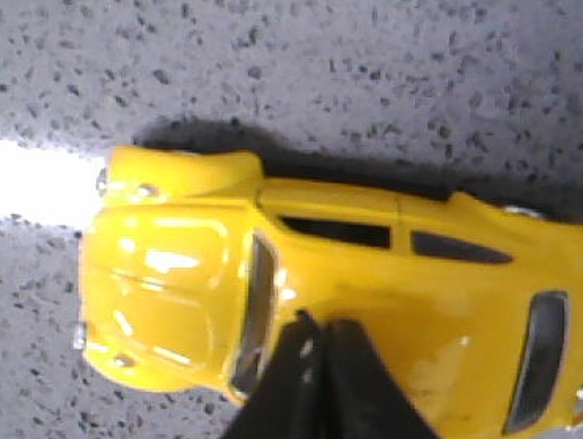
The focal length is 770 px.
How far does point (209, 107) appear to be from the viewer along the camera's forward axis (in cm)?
16.2

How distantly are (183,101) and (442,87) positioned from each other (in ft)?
0.179

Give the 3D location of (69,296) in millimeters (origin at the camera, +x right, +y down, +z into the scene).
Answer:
(-48, 17, 173)

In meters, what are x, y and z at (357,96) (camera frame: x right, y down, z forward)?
(0.014, -0.026, 0.160)

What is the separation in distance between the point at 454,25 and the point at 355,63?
0.022m

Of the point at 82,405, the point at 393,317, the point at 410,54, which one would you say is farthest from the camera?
the point at 82,405

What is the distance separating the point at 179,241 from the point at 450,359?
0.167 feet

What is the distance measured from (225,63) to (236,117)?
0.037 feet

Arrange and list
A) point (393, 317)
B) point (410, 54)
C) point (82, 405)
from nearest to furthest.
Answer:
point (393, 317) → point (410, 54) → point (82, 405)

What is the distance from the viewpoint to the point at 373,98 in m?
0.160

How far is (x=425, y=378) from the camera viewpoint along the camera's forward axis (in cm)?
13.1

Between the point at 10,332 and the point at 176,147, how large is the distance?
0.184ft

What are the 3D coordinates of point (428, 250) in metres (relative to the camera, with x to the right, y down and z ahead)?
(0.024, 0.005, 0.134)

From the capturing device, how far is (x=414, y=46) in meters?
0.157

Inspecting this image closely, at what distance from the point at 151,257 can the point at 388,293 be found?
0.138 feet

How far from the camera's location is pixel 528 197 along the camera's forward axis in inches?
6.40

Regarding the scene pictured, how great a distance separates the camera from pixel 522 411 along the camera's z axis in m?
0.140

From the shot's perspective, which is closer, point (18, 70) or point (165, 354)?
point (165, 354)

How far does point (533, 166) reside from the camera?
0.528 feet

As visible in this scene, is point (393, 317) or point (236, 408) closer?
point (393, 317)

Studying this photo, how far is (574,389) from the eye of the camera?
14.3 centimetres

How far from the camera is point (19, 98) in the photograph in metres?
0.164

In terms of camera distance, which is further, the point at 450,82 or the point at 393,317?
the point at 450,82
